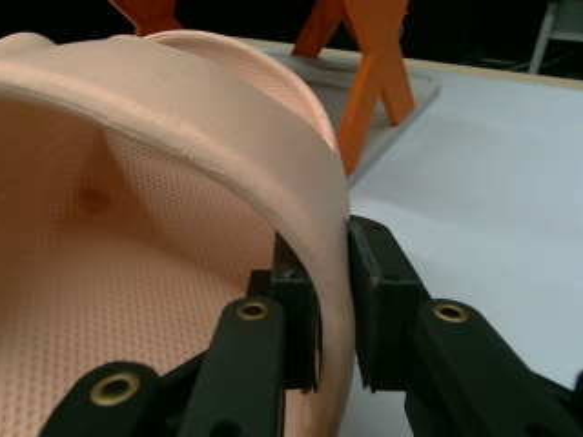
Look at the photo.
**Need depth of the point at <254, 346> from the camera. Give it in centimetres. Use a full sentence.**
The point at <254, 346> sits 6.2 cm from the camera.

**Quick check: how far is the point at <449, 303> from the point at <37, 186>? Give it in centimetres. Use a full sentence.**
The straight-line distance between the point at <449, 303> and the point at <37, 186> is 14.8 cm.

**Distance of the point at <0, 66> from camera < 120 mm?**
yes

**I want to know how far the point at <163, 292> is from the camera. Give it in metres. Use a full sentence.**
Relative to the camera, the point at <163, 292> sits at a depth of 0.165 m.

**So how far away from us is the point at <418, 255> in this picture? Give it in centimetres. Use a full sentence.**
The point at <418, 255> appears at a camera distance of 23.7 cm.

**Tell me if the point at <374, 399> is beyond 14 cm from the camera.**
yes

